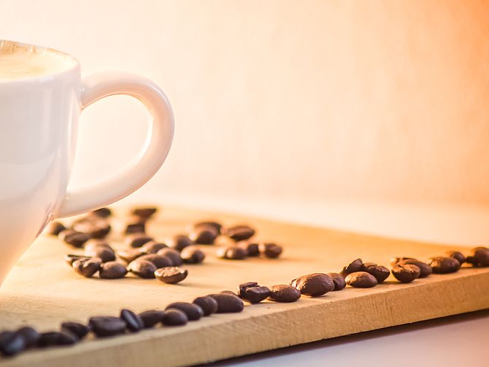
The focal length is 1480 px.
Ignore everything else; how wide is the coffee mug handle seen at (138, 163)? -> 0.029 m
